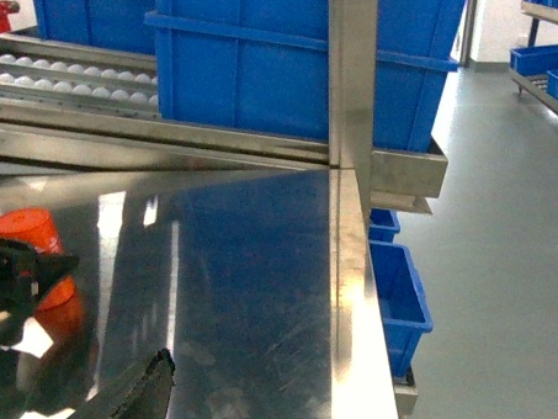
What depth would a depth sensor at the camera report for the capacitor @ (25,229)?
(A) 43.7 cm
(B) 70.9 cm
(A) 43.7 cm

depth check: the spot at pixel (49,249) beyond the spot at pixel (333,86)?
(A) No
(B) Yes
(A) No

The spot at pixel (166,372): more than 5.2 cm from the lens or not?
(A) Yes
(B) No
(A) Yes

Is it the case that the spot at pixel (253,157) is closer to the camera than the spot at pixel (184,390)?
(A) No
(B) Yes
(A) No

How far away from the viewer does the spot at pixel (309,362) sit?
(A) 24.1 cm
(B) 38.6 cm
(B) 38.6 cm

